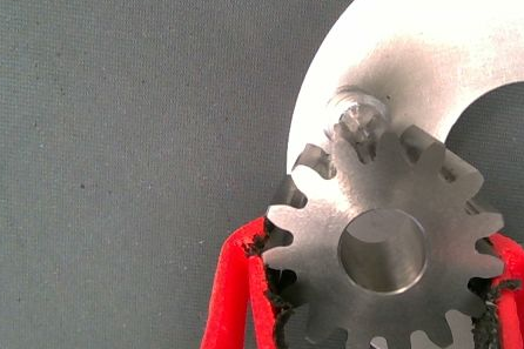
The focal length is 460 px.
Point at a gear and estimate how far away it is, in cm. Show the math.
Location: (385, 229)
Edges: (333, 138), (436, 343)
Size in pixels = √((436 - 333)² + (343 - 138)²) = 229 px
Physical size ≈ 4.1 cm
Depth = focal length × physical size / size in pixels = 460 × 4.1 / 229 = 8.2 cm
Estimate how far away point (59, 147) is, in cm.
12.9
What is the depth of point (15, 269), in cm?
13.3
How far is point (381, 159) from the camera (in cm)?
7.5
